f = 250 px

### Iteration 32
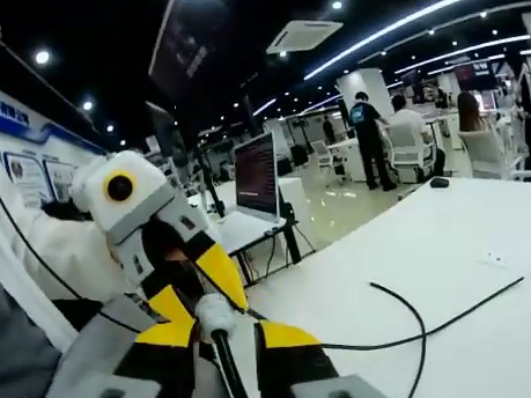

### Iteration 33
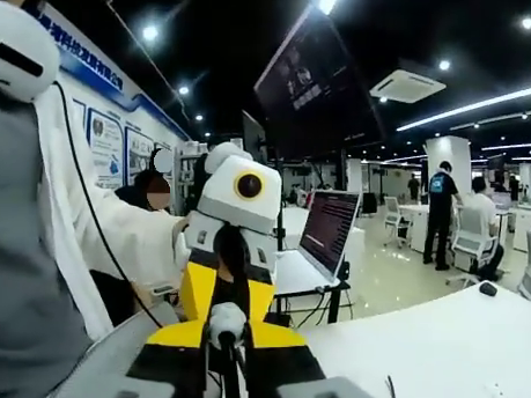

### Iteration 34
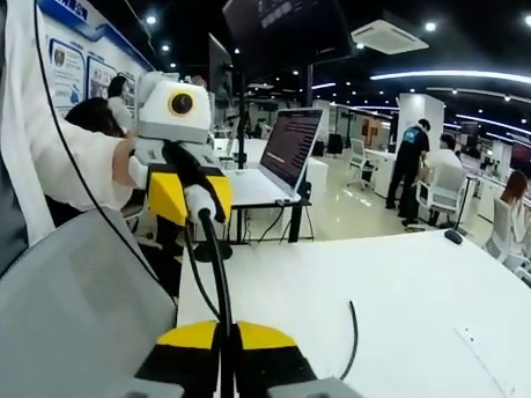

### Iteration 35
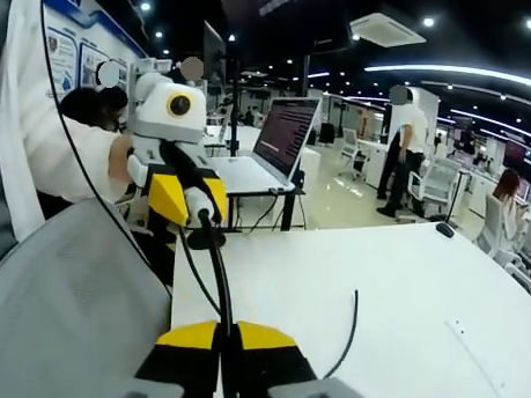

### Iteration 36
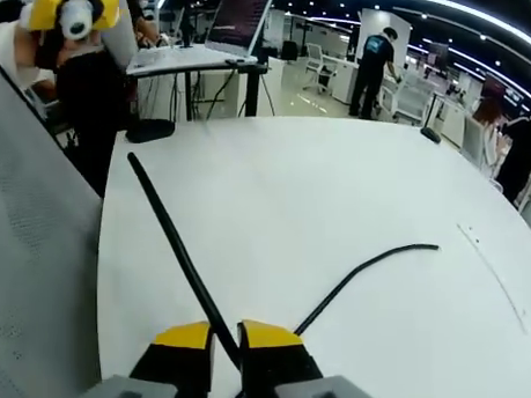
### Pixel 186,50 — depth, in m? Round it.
About 0.6 meters

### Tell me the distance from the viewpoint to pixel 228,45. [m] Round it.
About 0.5 meters

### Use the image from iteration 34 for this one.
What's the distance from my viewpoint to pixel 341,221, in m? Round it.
About 2.8 meters

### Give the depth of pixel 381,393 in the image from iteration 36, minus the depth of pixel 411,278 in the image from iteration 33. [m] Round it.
-2.4 meters

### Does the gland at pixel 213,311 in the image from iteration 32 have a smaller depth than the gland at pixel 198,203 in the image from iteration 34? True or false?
True

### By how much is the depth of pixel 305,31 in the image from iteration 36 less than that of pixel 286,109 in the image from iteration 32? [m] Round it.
1.1 meters

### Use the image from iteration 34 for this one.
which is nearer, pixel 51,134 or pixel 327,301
Pixel 51,134

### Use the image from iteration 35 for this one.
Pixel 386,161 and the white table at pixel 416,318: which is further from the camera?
Pixel 386,161

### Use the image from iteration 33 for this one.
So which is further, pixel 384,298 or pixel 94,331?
Pixel 384,298

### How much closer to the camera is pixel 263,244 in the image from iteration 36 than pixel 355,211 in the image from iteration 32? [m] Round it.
2.6 meters

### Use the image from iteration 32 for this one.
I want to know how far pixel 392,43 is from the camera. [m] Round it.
About 4.1 meters

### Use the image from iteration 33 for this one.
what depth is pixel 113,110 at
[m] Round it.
About 2.0 meters

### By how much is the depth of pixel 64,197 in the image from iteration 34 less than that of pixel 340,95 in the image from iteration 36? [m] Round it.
3.4 meters

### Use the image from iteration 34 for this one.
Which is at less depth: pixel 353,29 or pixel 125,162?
Pixel 125,162

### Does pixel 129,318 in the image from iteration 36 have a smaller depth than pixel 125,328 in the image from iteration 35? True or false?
True

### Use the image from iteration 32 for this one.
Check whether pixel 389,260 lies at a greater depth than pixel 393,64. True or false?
False

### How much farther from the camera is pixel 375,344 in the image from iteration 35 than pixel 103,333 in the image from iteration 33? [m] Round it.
0.1 meters

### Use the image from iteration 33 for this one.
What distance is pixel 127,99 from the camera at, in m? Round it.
About 2.2 meters

